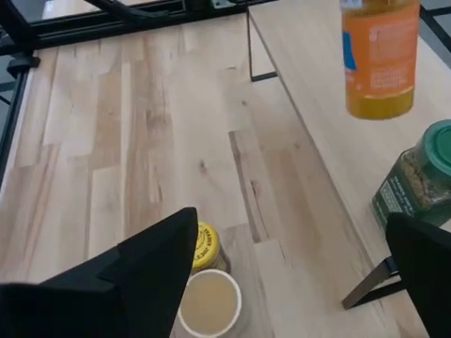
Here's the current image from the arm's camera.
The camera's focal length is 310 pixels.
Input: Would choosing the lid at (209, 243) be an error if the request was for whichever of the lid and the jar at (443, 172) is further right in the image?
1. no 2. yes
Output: 2
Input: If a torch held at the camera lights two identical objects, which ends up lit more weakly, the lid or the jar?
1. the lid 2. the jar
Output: 1
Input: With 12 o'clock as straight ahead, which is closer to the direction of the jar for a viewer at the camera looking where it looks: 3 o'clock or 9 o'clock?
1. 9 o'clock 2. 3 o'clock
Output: 2
